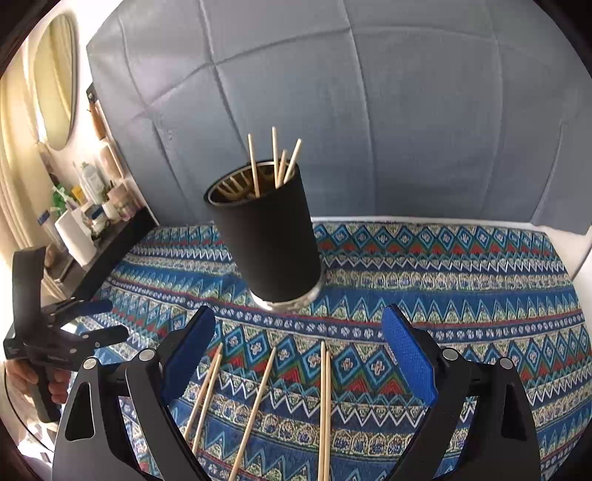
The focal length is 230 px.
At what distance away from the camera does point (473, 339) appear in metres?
0.192

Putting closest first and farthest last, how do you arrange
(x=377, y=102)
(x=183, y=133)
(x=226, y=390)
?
(x=226, y=390) < (x=377, y=102) < (x=183, y=133)

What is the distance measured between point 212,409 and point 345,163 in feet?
1.255

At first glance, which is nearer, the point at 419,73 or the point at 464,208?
the point at 419,73

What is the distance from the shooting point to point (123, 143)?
405 mm

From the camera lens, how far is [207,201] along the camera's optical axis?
22.1cm

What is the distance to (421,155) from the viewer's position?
27.7 cm

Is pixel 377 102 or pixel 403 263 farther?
pixel 403 263

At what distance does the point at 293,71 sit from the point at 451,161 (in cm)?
26.2

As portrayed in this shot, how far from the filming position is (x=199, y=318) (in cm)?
9.2

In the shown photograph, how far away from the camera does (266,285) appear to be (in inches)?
10.85

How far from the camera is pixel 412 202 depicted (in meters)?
0.338

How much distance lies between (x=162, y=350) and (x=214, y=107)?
36.8cm

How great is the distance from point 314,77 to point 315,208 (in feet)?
0.750

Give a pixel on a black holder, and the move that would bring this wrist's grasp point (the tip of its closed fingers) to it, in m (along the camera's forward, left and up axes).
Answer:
(269, 236), offset (0.096, 0.027, 0.046)

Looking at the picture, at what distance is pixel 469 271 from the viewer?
10.13 inches

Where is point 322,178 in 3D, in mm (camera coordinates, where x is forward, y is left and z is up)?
(358, -43, 111)

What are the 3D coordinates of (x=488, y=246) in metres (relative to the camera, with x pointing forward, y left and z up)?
(0.271, -0.313, -0.001)
